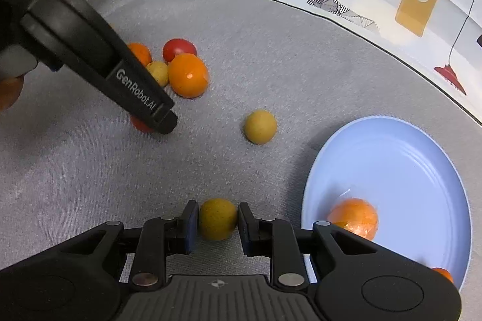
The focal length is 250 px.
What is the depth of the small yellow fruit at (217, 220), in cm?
14.3
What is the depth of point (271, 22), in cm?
28.5
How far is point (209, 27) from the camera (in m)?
0.27
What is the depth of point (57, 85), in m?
0.23
